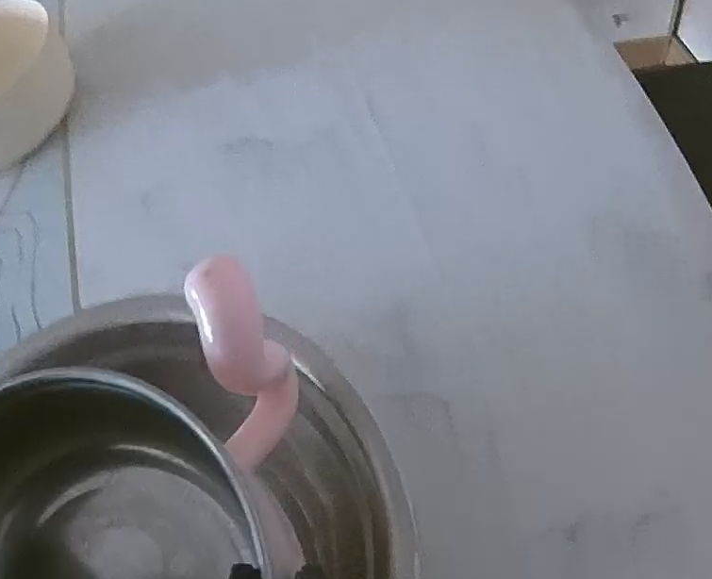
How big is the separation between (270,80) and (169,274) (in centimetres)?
12.6

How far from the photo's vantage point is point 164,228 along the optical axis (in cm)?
32.6

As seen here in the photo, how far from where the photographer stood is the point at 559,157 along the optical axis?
0.317 m

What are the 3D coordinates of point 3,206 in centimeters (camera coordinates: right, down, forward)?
(-19.2, -5.3, 35.3)

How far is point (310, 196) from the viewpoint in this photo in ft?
1.059

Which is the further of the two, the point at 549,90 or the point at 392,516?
the point at 549,90

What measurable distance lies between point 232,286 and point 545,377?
0.153m

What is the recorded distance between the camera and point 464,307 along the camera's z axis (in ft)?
0.935

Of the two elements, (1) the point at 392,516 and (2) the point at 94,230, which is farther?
(2) the point at 94,230

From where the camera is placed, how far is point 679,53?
1.283 meters

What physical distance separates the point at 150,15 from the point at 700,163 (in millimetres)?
558

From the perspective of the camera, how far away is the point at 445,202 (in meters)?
0.312

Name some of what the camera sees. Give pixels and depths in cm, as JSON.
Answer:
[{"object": "pink curved handle", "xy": [239, 350], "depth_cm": 15.6}, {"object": "small steel bowl", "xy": [92, 510], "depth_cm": 17.8}, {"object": "larger steel bowl", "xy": [347, 454], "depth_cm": 17.4}]

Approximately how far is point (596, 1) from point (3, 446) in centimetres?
127.2

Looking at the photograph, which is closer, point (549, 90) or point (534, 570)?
point (534, 570)

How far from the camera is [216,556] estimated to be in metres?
0.169

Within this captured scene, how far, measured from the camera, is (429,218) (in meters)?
0.308

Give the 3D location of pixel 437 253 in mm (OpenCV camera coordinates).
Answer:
(35, -16, 300)
